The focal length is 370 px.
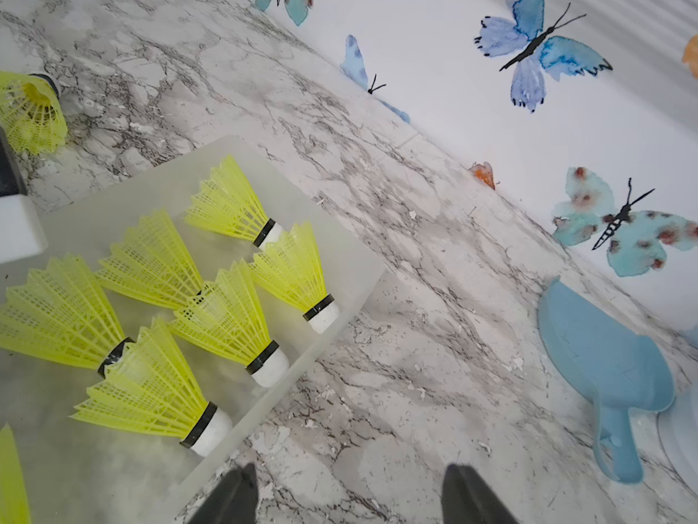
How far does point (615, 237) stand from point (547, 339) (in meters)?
0.175

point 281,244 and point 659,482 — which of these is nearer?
point 281,244

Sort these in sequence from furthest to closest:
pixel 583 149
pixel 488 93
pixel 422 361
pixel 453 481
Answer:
1. pixel 488 93
2. pixel 583 149
3. pixel 422 361
4. pixel 453 481

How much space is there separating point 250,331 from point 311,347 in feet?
0.187

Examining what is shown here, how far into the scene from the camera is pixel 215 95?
42.4cm

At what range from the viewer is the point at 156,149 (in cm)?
35.2

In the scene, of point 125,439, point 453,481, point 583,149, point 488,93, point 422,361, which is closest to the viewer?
point 453,481

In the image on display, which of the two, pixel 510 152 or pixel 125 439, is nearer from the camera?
pixel 125 439

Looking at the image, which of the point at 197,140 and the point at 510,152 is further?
the point at 510,152

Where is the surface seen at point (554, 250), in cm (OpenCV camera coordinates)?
(25.2, -1.2, 46.5)

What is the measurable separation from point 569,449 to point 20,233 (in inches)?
14.93

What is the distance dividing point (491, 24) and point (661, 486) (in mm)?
451

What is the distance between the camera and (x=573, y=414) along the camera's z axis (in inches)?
12.99

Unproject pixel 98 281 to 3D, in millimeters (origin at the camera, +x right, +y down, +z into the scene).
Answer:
(-141, 11, 204)

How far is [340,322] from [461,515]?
216 millimetres

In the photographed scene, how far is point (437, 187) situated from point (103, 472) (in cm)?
40.8

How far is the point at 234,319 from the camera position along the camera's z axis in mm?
225

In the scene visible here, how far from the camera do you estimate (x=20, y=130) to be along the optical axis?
29.4 centimetres

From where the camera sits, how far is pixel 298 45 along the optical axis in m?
0.553

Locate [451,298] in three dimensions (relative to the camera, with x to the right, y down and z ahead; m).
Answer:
(0.100, 0.034, 0.364)

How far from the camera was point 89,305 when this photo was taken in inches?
7.38

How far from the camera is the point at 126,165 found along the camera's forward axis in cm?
32.9

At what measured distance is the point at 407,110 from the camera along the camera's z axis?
0.523m
